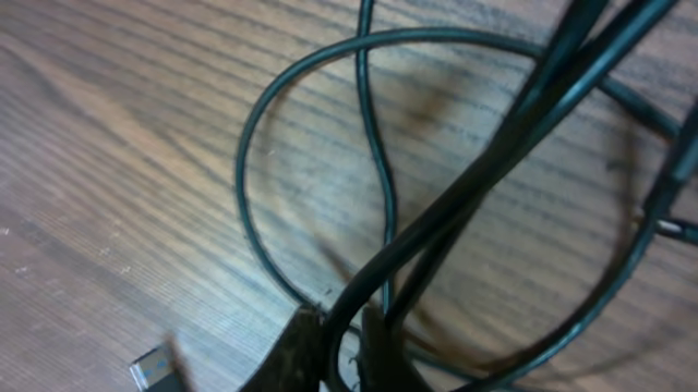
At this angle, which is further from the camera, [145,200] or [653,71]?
[145,200]

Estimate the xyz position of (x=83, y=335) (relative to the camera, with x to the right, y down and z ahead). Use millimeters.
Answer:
(-127, 69, 169)

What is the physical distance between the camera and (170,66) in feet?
0.465

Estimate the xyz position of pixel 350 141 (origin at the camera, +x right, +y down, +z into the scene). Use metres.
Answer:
(0.002, -0.020, 0.135)

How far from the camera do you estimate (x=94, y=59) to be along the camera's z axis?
146 mm

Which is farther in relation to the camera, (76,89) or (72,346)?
(72,346)

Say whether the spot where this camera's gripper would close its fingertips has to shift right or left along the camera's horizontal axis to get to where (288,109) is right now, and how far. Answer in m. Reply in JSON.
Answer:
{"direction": "left", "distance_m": 0.022}

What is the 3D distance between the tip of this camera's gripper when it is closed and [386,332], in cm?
2.1

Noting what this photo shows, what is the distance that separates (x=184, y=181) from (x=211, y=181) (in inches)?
0.47

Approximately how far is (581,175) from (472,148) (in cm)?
3.9

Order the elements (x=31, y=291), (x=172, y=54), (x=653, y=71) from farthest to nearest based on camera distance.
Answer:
1. (x=31, y=291)
2. (x=172, y=54)
3. (x=653, y=71)

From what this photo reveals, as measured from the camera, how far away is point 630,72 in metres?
0.116

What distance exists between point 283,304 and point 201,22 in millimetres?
118

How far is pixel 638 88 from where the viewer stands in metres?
0.117

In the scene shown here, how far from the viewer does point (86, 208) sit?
0.518 feet

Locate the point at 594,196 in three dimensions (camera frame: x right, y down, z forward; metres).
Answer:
(0.088, 0.001, 0.124)

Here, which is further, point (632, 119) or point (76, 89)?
point (76, 89)

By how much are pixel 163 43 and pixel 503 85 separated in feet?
0.431

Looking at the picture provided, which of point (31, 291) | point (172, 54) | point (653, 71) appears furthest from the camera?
point (31, 291)

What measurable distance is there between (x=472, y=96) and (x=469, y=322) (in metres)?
0.086

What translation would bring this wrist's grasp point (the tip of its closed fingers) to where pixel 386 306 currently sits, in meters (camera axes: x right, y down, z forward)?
(0.016, 0.010, 0.046)

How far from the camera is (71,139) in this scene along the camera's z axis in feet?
0.505

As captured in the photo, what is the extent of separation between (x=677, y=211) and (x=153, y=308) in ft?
0.692

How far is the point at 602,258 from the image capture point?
0.415ft

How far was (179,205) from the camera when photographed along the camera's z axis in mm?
150

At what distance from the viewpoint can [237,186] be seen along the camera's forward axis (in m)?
0.145

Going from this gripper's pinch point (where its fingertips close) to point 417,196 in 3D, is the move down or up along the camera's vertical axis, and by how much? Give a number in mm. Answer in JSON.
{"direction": "up", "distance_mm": 34}
